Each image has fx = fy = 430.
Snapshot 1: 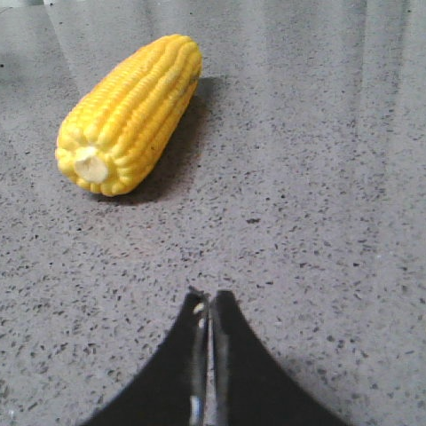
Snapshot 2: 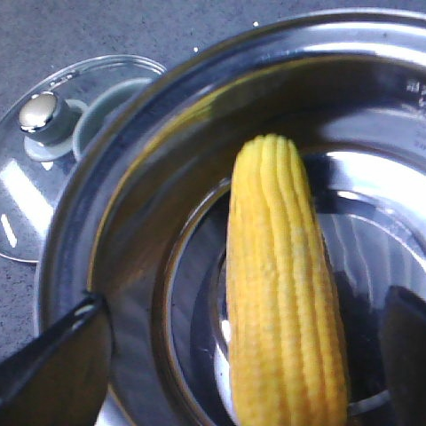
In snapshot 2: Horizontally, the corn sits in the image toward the right.
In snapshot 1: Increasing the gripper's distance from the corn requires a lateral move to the right.
